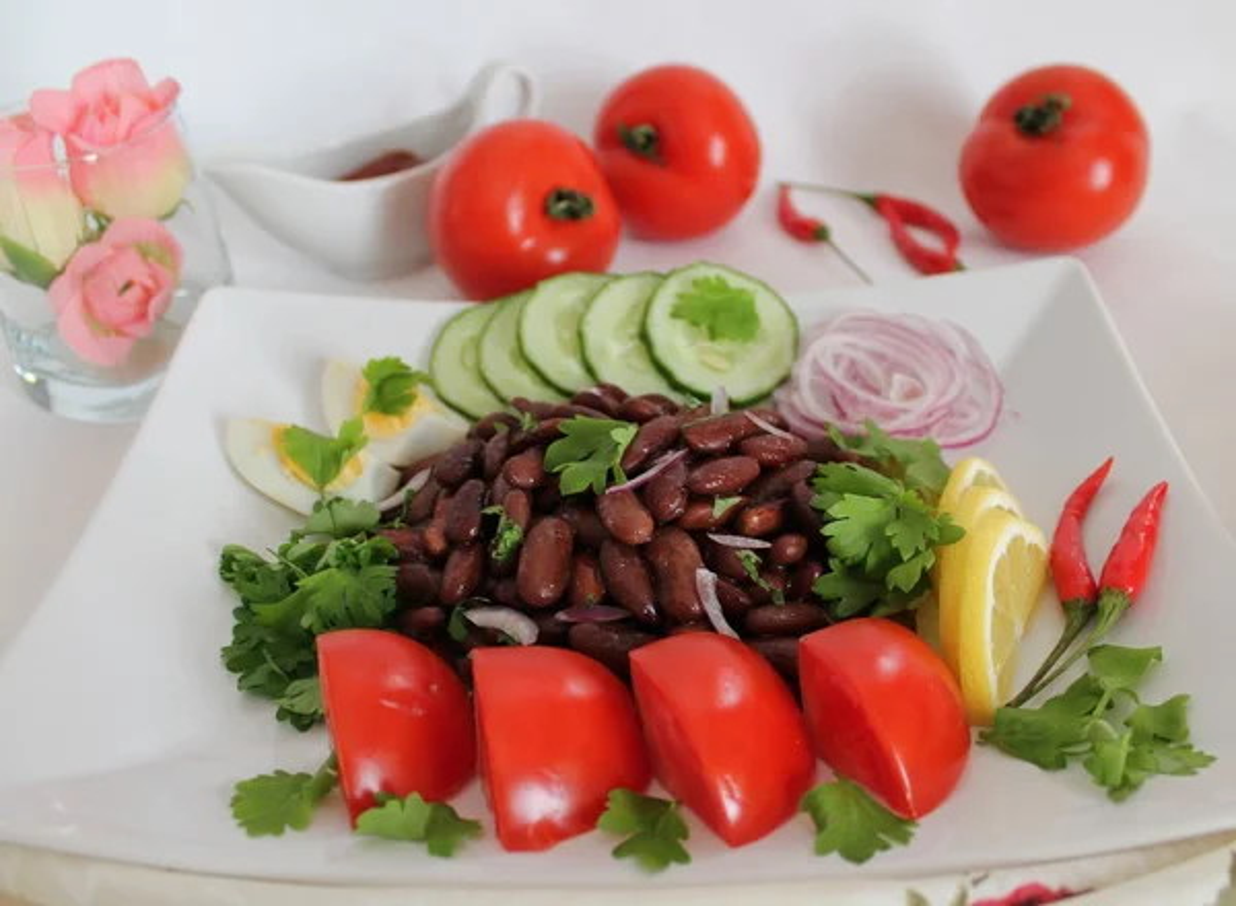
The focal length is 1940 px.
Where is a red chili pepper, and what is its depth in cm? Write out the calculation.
Location: (1070, 575)
Opposite edges: (1024, 703), (1109, 458)
Apparent size = sqrt((1109 - 1024)^2 + (703 - 458)^2) = 259 px
True size ≈ 8.3 cm
Distance from the camera = focal length * true size / apparent size = 1940 * 8.3 / 259 = 62.2 cm
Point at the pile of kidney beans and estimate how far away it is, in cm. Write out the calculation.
Location: (616, 530)
Opposite edges: (390, 538), (818, 521)
Apparent size = sqrt((818 - 390)^2 + (538 - 521)^2) = 428 px
True size ≈ 13.7 cm
Distance from the camera = focal length * true size / apparent size = 1940 * 13.7 / 428 = 62.1 cm
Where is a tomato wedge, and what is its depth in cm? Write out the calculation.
Location: (724, 734)
Opposite edges: (666, 639), (777, 826)
Apparent size = sqrt((777 - 666)^2 + (826 - 639)^2) = 217 px
True size ≈ 6.2 cm
Distance from the camera = focal length * true size / apparent size = 1940 * 6.2 / 217 = 55.4 cm
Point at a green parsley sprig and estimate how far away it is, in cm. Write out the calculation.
Location: (1105, 727)
Opposite edges: (993, 723), (1187, 729)
Apparent size = sqrt((1187 - 993)^2 + (729 - 723)^2) = 194 px
True size ≈ 5.6 cm
Distance from the camera = focal length * true size / apparent size = 1940 * 5.6 / 194 = 56.0 cm
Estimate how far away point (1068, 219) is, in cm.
83.2
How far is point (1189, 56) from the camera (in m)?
0.962
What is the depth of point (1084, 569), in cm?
61.9
